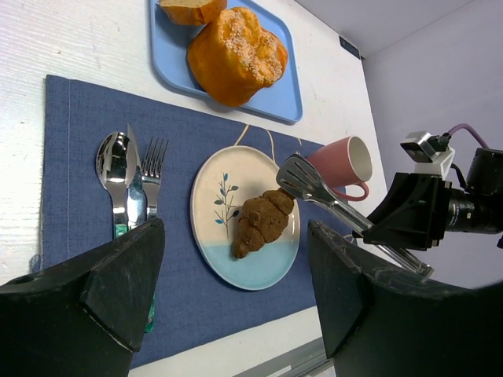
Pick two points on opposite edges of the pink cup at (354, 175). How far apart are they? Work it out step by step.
True size ≈ 11.0 cm
Opposite edges: (330, 144), (368, 193)
Size in pixels = √((368 - 330)² + (193 - 144)²) = 62 px
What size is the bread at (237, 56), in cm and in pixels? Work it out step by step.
True size ≈ 12.7 cm
Opposite edges: (204, 89), (266, 30)
Size in pixels = √((266 - 204)² + (89 - 30)²) = 86 px
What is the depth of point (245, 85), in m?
0.410
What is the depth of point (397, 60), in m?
0.872
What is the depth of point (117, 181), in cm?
32.4
